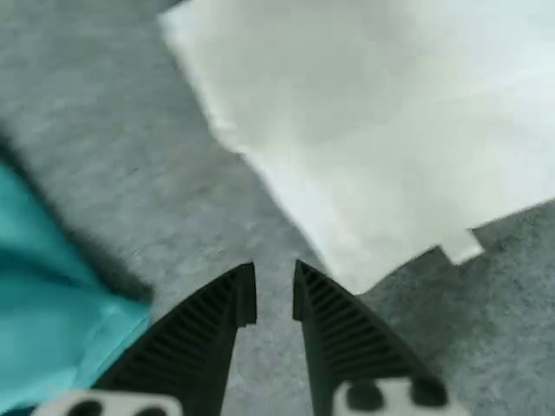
the spot at (172,16) depth (from camera)	170 millimetres
the spot at (531,159) distance to camera	188 millimetres
sensor-to-spot at (79,315) distance	183 millimetres
camera range to the spot at (385,114)	182 millimetres
estimated depth of the spot at (552,102)	179 millimetres
estimated depth of the spot at (494,249)	204 millimetres
